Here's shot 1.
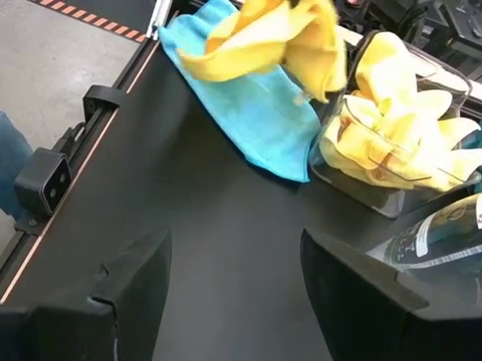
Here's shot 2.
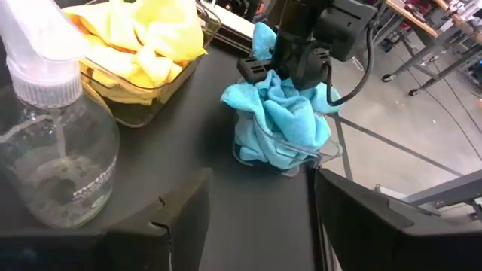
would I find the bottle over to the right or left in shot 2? Left.
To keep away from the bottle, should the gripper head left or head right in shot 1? Left.
